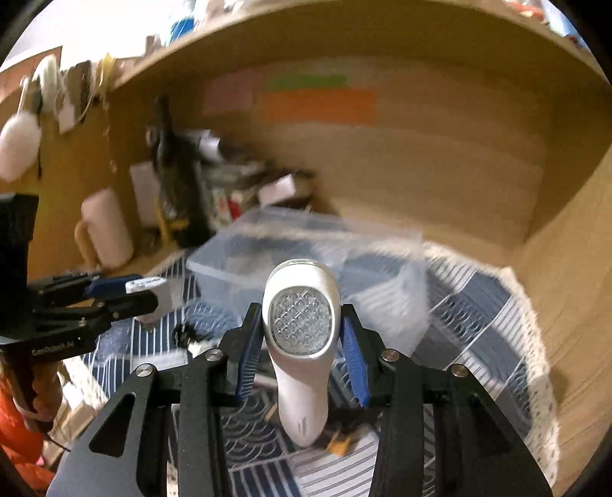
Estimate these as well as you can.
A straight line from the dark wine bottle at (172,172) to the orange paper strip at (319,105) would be 0.275 meters long.
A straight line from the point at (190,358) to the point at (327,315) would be 0.200 meters long.
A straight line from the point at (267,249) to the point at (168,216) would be 0.196 meters long.
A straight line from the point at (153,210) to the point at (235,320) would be 0.354 meters long.
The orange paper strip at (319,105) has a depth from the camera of 0.351 meters.
